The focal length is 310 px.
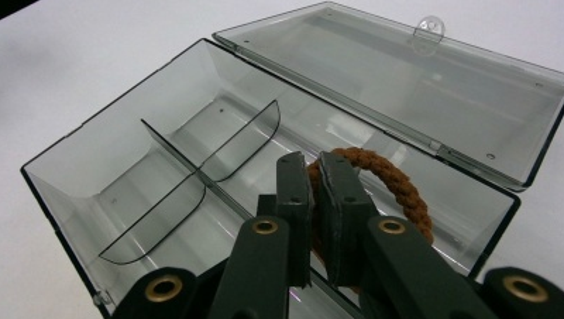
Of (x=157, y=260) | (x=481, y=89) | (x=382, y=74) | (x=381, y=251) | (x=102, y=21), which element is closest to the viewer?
(x=381, y=251)

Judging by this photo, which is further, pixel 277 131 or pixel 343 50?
pixel 343 50

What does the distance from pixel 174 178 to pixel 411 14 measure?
214 millimetres

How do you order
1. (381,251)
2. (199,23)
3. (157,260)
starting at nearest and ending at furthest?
(381,251), (157,260), (199,23)

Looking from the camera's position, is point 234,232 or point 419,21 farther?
point 419,21

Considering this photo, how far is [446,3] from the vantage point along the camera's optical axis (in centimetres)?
23.8

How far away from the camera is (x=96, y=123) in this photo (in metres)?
0.164

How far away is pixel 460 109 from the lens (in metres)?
0.179

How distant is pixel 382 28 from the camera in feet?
0.764

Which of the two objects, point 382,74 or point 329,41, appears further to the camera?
point 329,41

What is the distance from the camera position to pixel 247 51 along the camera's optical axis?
17.3 cm

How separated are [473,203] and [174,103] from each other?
0.560 ft

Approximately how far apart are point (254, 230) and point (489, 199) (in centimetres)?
8.8

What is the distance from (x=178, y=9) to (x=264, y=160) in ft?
0.729

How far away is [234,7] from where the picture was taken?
292 mm

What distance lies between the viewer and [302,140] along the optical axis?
182 mm

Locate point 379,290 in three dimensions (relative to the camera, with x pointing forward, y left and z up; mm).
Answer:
(65, -21, -28)

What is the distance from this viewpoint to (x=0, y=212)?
0.195 meters

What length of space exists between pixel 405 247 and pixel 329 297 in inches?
3.15

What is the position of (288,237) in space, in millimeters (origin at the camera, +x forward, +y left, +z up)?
(66, -1, -17)

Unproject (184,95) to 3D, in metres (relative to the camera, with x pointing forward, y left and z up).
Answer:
(0.197, 0.063, 0.041)

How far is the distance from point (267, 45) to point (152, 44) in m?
0.112

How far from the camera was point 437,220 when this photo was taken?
14.2 centimetres
